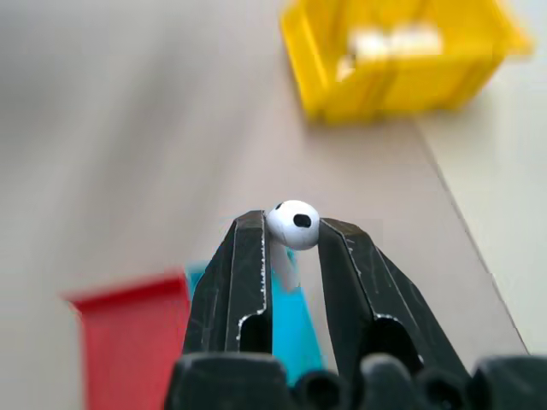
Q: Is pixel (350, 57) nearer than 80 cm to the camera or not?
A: Yes
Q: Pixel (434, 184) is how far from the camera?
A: Approximately 27.9 cm
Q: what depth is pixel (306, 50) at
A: Approximately 28.6 cm
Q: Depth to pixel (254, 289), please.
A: Approximately 6.2 cm
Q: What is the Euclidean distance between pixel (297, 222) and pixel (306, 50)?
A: Approximately 23.4 cm
